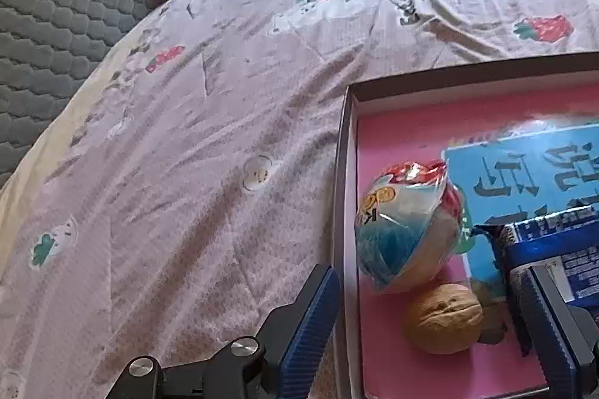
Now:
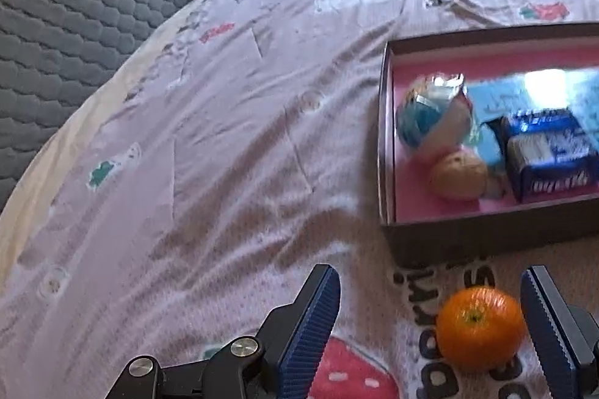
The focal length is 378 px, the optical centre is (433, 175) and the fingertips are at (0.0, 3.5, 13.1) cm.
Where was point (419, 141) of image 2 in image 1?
[388, 280]
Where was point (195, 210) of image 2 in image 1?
[130, 328]
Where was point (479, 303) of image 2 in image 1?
out of view
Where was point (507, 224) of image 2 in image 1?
out of view
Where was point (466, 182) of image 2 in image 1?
[455, 338]
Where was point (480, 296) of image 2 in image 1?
out of view
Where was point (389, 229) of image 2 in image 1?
out of view
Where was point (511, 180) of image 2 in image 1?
[513, 315]
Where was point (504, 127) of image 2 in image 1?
[505, 242]
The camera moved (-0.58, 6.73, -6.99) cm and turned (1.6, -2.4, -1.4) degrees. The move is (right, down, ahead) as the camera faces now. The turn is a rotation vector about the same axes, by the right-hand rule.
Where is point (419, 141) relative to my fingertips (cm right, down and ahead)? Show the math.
Same point in image 1: (388, 280)
Lens distortion: small
Corrected for the turn = (388, 280) rotated by (-1.6, 2.4, 1.4) degrees = (401, 290)
Disparity in y = 290 - 141 = 149 px
Pixels from centre = 290 - 175 = 115 px
Depth = (focal length × move down - pixels from centre × move ahead) / disparity = (378 × 6.73 - 115 × (-6.99)) / 149 = (2543.94 - (-803.85)) / 149 = 3347.79 / 149 = 22.5 cm
Right of the camera = (x - centre x) × depth / focal length = (419 - 433) × 22.5 / 378 = -0.8 cm
Down from the camera = (y - centre y) × depth / focal length = (141 - 175) × 22.5 / 378 = -2.0 cm
From the fingertips = (right, down, depth) - fingertips = (-0.8, -2.0, 22.5) - (0.0, 3.5, 13.1) = (-0.8, -5.5, 9.4) cm
Between the fingers? no
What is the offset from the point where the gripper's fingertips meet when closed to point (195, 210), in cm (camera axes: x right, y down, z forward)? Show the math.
Same point in image 1: (130, 328)
Lens distortion: too large to triangulate
Estimated depth ≈ 24.0 cm
Right of the camera ≈ -17.7 cm
Down from the camera ≈ 2.6 cm
From the fingertips = (right, down, depth) - fingertips = (-17.7, 2.6, 24.0) - (0.0, 3.5, 13.1) = (-17.7, -0.9, 10.9) cm
Between the fingers? no
